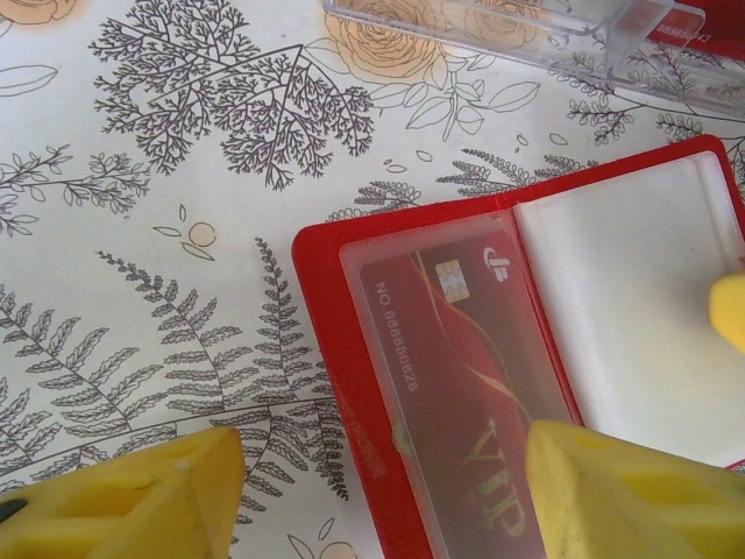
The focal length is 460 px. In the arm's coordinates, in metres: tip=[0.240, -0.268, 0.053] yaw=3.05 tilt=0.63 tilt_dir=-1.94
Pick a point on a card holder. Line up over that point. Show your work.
Card holder: at (332, 351)
Going straight down, the gripper lands at: (365, 426)
Gap right in the picture: about -0.009 m
Gap up in the picture: about 0.020 m
Picture right, in the arm's axes = (cos(yaw), sin(yaw)) = (cos(3.05), sin(3.05)) = (-0.996, 0.091)
Picture up, in the arm's axes = (-sin(yaw), cos(yaw)) = (-0.091, -0.996)
Move = gap right * picture right + gap up * picture up = -0.009 * (-0.996, 0.091) + 0.020 * (-0.091, -0.996) = (0.007, -0.021) m
New position = tip + move = (0.240, -0.268) + (0.007, -0.021) = (0.247, -0.289) m
Distance to move = sqrt(0.007^2 + (-0.021)^2) = 0.022 m
Lined up already (within 0.02 m)? 0.022 >= 0.02, so no
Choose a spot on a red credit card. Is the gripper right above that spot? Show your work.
Red credit card: at (466, 386)
Going straight down, the gripper lands at: (365, 426)
Gap right in the picture: about 0.028 m
Gap up in the picture: about 0.010 m
Picture right, in the arm's axes = (cos(yaw), sin(yaw)) = (cos(3.05), sin(3.05)) = (-0.996, 0.091)
Picture up, in the arm's axes = (-sin(yaw), cos(yaw)) = (-0.091, -0.996)
Move = gap right * picture right + gap up * picture up = 0.028 * (-0.996, 0.091) + 0.010 * (-0.091, -0.996) = (-0.029, -0.007) m
New position = tip + move = (0.240, -0.268) + (-0.029, -0.007) = (0.211, -0.275) m
Distance to move = sqrt((-0.029)^2 + (-0.007)^2) = 0.030 m
Lined up (within 0.02 m)? 0.030 >= 0.02, so no
